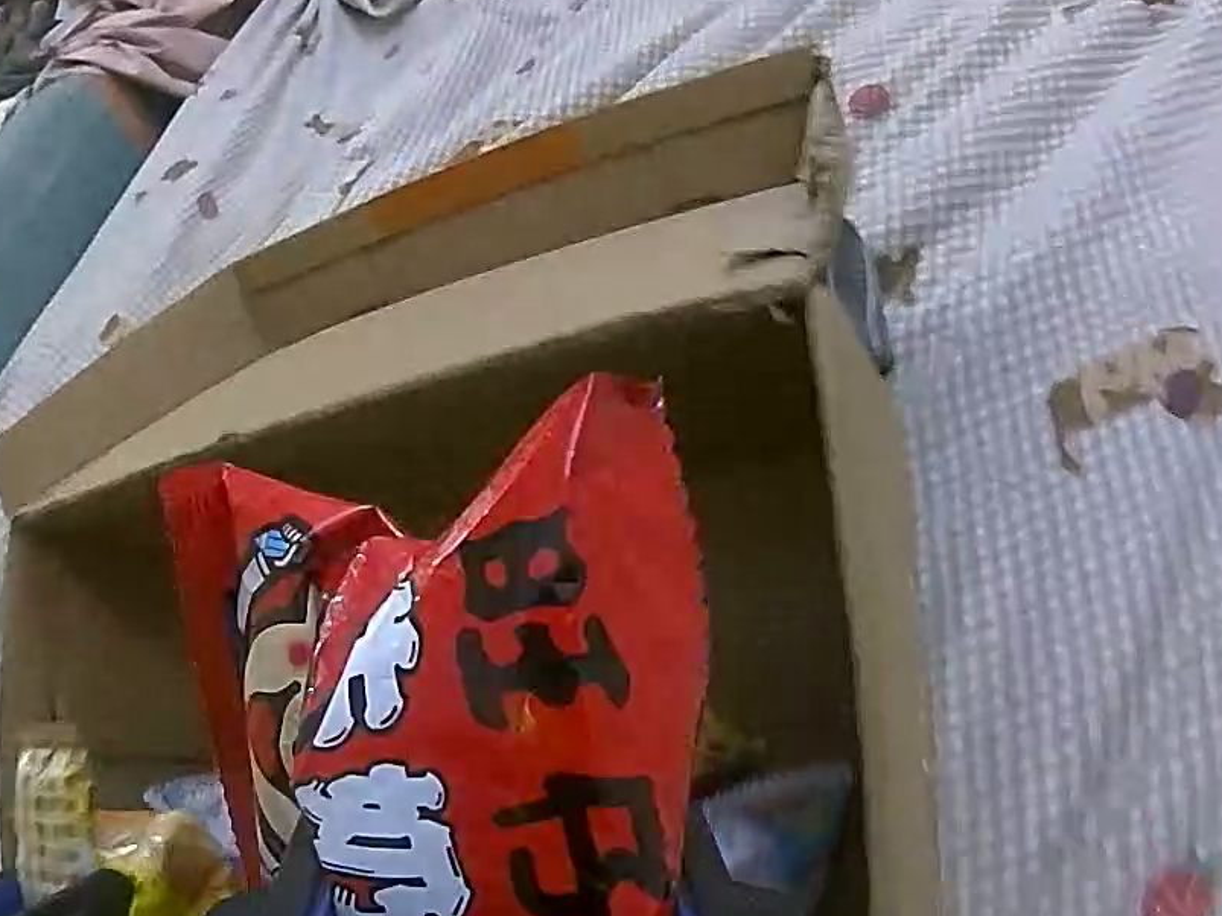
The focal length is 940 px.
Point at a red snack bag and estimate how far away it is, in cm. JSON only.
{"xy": [525, 725], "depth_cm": 9.2}
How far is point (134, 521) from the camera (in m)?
0.302
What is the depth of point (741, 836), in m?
0.222
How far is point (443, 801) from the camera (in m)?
0.095
